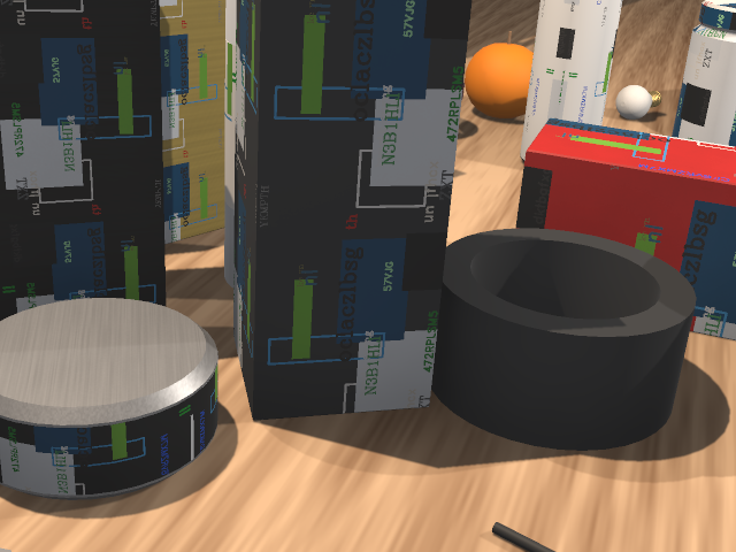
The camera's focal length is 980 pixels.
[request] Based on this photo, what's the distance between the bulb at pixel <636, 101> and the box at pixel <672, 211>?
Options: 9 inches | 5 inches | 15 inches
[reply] 15 inches
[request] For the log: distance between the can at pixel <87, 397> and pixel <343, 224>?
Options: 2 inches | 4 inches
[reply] 4 inches
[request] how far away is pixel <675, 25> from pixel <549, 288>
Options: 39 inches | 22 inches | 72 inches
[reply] 39 inches
